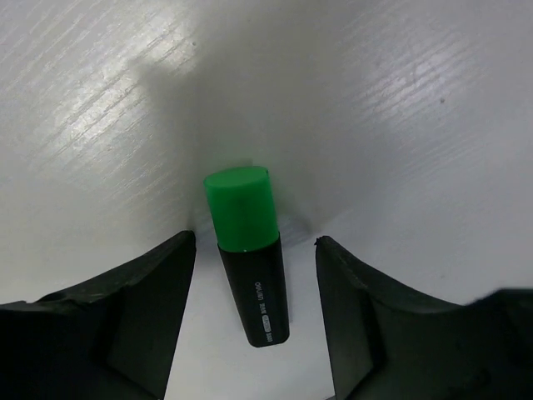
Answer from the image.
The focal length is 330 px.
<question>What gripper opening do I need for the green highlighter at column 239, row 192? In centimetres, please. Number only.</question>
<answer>2.6</answer>
